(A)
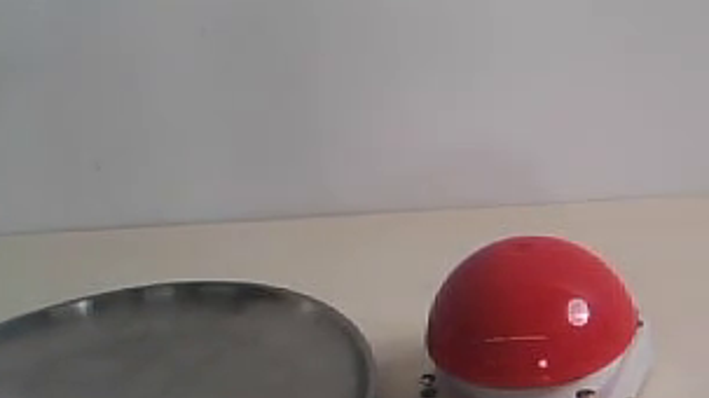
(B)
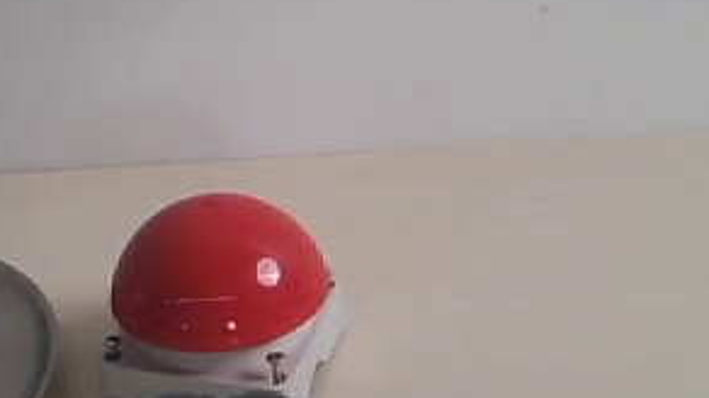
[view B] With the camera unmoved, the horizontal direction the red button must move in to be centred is right.
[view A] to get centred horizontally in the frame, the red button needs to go left.
